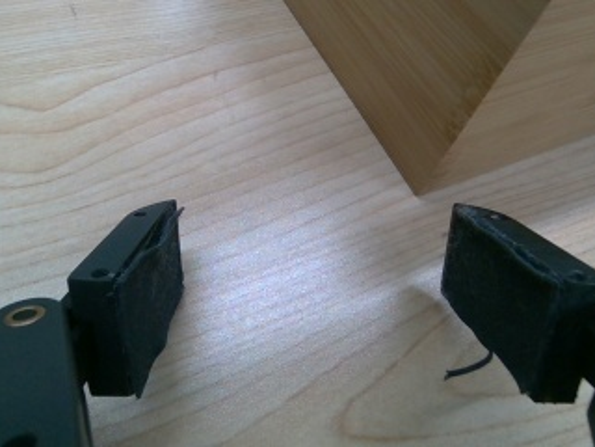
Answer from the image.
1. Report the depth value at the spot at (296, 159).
12.7 centimeters
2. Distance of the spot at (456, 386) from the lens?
10.0 centimeters
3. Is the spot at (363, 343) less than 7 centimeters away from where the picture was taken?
no
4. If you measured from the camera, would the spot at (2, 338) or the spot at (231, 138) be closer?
the spot at (2, 338)
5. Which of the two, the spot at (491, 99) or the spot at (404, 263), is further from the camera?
the spot at (404, 263)
